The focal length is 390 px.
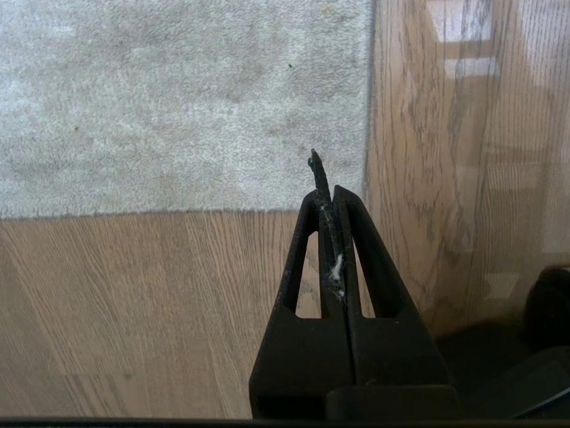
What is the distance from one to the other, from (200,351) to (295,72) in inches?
16.92

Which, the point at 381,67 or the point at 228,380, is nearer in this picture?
the point at 381,67

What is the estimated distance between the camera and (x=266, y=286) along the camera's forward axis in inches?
21.47

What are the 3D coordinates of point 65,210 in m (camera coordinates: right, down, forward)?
(-0.282, -0.004, 0.504)

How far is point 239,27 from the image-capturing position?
404 millimetres

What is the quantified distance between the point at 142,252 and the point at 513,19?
523mm

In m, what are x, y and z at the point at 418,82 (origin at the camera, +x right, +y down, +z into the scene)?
(0.150, -0.147, 0.428)

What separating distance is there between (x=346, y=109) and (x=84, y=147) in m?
0.311

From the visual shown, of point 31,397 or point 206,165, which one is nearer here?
point 206,165

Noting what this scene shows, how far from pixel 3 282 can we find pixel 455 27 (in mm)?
679

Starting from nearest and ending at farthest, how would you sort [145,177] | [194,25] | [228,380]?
[194,25], [145,177], [228,380]

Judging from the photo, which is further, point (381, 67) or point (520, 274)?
point (520, 274)

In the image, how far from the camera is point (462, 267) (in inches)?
20.42

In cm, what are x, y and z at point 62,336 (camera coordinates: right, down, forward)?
(-34.4, 19.0, 60.2)

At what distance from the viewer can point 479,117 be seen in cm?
43.9

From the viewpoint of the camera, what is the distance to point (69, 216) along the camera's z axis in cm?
51.0

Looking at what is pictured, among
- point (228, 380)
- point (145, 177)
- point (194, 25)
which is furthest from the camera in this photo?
point (228, 380)

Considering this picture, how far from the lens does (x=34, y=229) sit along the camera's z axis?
1.732 ft

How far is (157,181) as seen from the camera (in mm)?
477

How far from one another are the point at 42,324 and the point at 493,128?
2.255ft

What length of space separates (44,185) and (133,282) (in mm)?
168

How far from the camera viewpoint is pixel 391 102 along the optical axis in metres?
0.438

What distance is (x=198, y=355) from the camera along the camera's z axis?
0.600m
